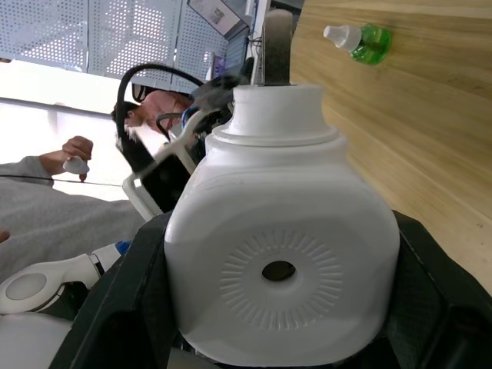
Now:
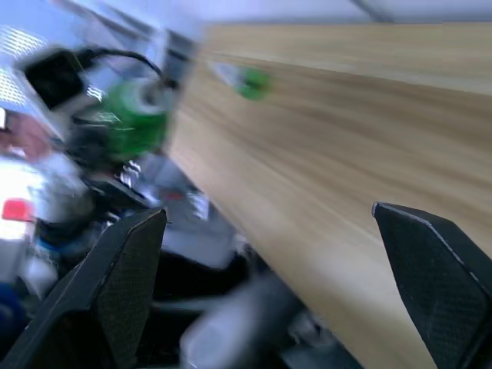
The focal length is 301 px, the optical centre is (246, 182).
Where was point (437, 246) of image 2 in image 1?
on the gripper
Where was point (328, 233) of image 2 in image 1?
[465, 234]
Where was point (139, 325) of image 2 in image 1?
on the gripper
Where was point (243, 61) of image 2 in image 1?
[358, 16]
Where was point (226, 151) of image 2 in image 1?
[338, 123]
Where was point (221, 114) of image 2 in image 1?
[332, 80]
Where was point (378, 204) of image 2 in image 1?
on the gripper
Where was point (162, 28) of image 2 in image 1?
out of view
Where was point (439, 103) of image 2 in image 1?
out of view
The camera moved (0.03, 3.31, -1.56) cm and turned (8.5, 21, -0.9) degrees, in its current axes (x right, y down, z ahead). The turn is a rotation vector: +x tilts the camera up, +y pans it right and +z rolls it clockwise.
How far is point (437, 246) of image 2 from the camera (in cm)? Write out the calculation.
In image 1: it moves with the camera, so can't triangulate
Depth ~ 7.0 cm
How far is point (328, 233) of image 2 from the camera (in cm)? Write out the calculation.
In image 1: (465, 234)
Lens distortion: small
With the camera's turn undone = (465, 234) rotated by (-8.5, -21, 0.9) degrees = (330, 271)
Disparity in y = 271 - 233 = 38 px
Pixels from centre = 271 - 182 = 89 px
Depth = (focal length * move down - pixels from centre * move ahead) / disparity = (301 * 3.31 - 89 * (-1.56)) / 38 = (996.31 - (-138.84)) / 38 = 1135.15 / 38 = 29.9 cm
